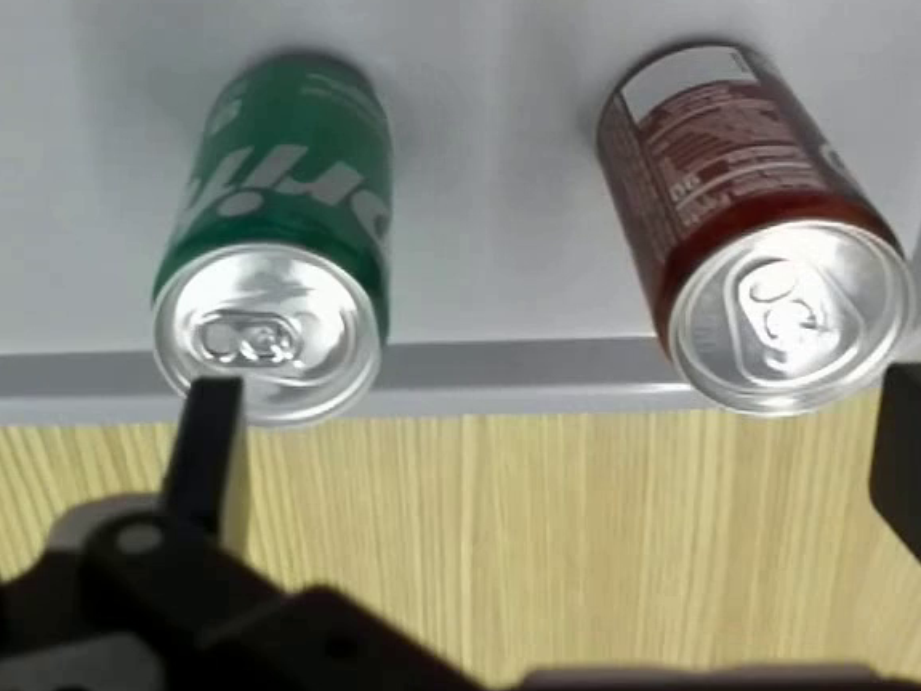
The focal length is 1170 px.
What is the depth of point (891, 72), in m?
0.341
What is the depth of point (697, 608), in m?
0.473
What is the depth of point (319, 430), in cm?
42.5
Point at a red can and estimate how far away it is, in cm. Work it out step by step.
Location: (769, 260)
Edge pixels: (638, 270), (856, 183)
Apparent size = sqrt((856 - 638)^2 + (270 - 183)^2) = 235 px
Real size: about 5.2 cm
Distance = focal length * real size / apparent size = 1170 * 5.2 / 235 = 25.9 cm
